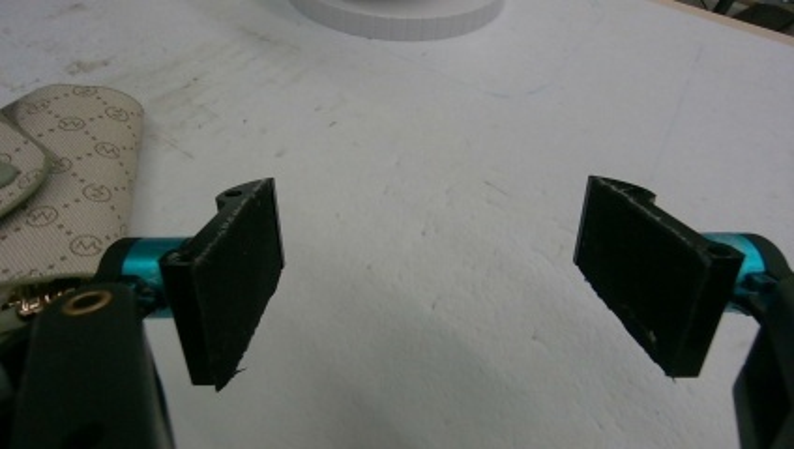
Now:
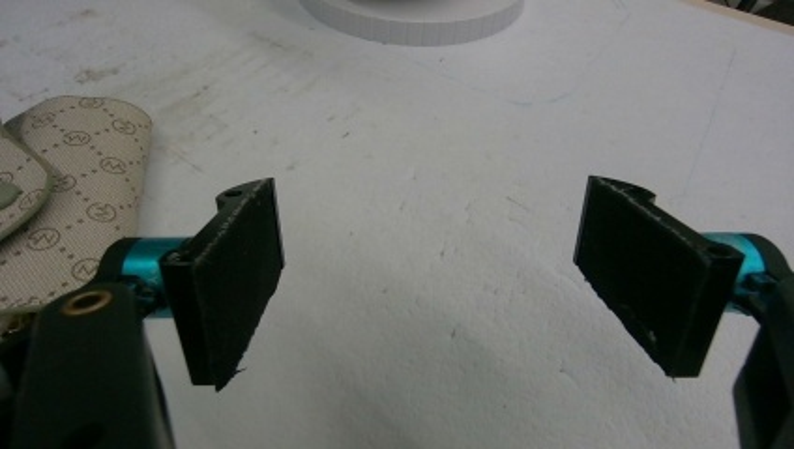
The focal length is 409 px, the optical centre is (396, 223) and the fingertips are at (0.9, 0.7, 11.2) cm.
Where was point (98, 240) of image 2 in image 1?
[94, 218]
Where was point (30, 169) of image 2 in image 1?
[28, 151]
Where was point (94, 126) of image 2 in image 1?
[88, 112]
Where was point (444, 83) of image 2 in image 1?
[427, 76]
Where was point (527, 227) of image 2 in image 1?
[504, 209]
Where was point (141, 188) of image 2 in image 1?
[134, 172]
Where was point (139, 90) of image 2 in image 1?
[130, 81]
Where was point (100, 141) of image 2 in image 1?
[94, 126]
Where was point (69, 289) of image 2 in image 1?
[68, 267]
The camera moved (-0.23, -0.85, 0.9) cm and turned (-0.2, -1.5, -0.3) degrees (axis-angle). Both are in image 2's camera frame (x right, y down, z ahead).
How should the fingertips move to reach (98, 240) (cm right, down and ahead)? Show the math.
Same point in image 1: (94, 218)
Lens distortion: small
With the camera's turn undone = (94, 218) rotated by (0.2, 1.5, 0.3) degrees = (110, 215)
Shift in y = 215 − 240 = -25 px
Pixels from centre = 215 − 223 = -8 px
Depth = (focal length × move down − pixels from centre × move ahead) / shift = (409 × (-0.85) − (-8) × 0.9) / (-25) = (-347.65 − (-7.2)) / (-25) = -340.45 / (-25) = 13.6 cm
Right of the camera = (x − centre x) × depth / focal length = (98 − 396) × 13.6 / 409 = -9.9 cm
Down from the camera = (y − centre y) × depth / focal length = (240 − 223) × 13.6 / 409 = 0.6 cm
Offset = (right, down, depth) − fingertips = (-9.9, 0.6, 13.6) − (0.9, 0.7, 11.2) = (-10.8, -0.1, 2.4) cm
Would closing now pinch that exact spot? no
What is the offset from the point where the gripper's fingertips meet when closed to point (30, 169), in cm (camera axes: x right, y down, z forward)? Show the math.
Same point in image 1: (28, 151)
Lens distortion: small
With the camera's turn undone = (28, 151) rotated by (0.2, 1.5, 0.3) degrees = (47, 149)
Shift in y = 149 − 169 = -20 px
Pixels from centre = 149 − 223 = -74 px
Depth = (focal length × move down − pixels from centre × move ahead) / shift = (409 × (-0.85) − (-74) × 0.9) / (-20) = (-347.65 − (-66.6)) / (-20) = -281.05 / (-20) = 14.1 cm
Right of the camera = (x − centre x) × depth / focal length = (30 − 396) × 14.1 / 409 = -12.6 cm
Down from the camera = (y − centre y) × depth / focal length = (169 − 223) × 14.1 / 409 = -1.9 cm
Offset = (right, down, depth) − fingertips = (-12.6, -1.9, 14.1) − (0.9, 0.7, 11.2) = (-13.5, -2.6, 2.9) cm
Would closing now pinch that exact spot? no
